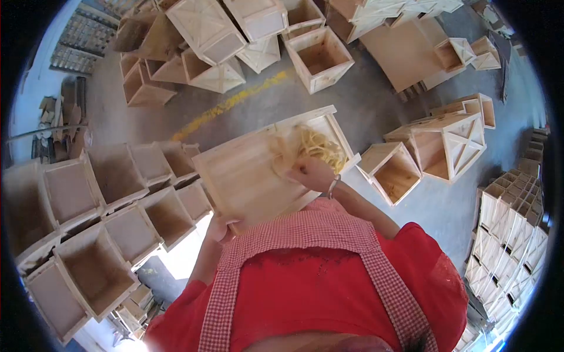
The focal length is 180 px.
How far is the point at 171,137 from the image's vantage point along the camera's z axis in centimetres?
132.5

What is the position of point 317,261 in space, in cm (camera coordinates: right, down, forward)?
(4.8, 10.3, 20.5)

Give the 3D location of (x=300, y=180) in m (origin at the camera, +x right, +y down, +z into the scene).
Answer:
(0.054, 0.003, 0.447)

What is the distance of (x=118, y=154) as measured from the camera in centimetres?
50.6

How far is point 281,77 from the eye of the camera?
3.724 feet

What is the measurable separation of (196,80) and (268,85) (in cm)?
52.1

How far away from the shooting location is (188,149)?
1.044 meters

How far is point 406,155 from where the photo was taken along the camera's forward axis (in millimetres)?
778

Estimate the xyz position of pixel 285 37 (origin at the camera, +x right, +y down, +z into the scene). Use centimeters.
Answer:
(3.9, -76.8, 75.9)

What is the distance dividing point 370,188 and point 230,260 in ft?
4.163

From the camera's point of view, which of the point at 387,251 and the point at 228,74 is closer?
the point at 387,251

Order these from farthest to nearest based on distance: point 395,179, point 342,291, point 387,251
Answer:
1. point 395,179
2. point 387,251
3. point 342,291

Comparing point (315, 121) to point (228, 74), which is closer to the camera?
point (315, 121)

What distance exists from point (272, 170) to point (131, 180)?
0.603 m

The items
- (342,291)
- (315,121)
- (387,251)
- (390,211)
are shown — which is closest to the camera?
(342,291)

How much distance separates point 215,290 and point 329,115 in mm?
539

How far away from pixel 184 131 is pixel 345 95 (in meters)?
1.276

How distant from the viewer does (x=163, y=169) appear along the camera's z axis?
0.757 metres

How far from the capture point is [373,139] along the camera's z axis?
1154 millimetres

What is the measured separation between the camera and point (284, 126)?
477mm

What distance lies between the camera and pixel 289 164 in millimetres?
471

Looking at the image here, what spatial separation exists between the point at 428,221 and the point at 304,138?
1593mm

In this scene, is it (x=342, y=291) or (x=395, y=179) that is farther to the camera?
(x=395, y=179)
